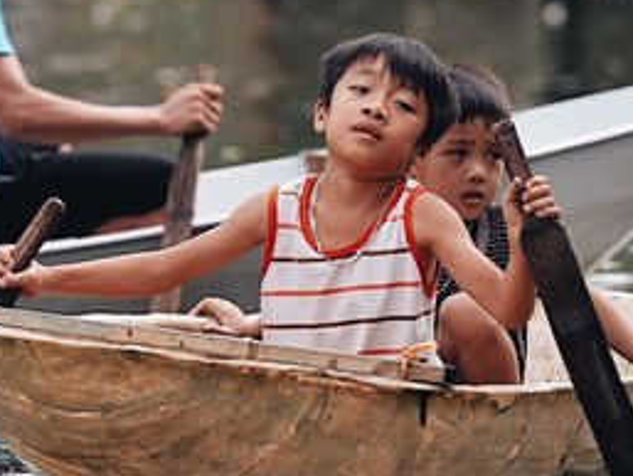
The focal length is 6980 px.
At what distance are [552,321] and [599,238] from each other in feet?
16.8

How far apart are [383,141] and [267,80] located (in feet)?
59.2

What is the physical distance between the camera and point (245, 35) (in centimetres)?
3704

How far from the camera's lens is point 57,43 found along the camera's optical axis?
120 ft

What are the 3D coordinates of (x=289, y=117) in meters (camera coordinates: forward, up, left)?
(29.27, 0.51, 0.11)

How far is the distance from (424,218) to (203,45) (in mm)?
21798

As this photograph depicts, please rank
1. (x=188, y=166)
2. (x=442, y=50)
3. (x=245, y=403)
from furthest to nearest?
(x=442, y=50) → (x=188, y=166) → (x=245, y=403)

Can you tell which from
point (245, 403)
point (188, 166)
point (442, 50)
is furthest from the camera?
point (442, 50)

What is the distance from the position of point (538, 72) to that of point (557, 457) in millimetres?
18382

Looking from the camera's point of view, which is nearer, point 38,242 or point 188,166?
point 38,242

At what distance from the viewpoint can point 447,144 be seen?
50.5 feet

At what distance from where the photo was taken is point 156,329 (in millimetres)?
13700

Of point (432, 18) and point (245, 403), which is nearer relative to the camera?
point (245, 403)

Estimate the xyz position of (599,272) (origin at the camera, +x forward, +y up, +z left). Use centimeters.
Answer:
(2112, -10, -86)

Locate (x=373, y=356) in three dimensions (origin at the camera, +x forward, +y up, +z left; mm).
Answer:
(14237, -241, -115)

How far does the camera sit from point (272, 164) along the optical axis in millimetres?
20380

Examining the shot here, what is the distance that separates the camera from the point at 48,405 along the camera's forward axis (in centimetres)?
1374

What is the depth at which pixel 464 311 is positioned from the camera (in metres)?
14.4

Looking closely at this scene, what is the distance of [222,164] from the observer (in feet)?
85.1

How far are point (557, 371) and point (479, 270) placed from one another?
2.72m

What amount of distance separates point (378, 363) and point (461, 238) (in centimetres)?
52

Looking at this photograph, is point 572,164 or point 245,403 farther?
point 572,164

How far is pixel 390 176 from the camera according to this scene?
14.5 meters
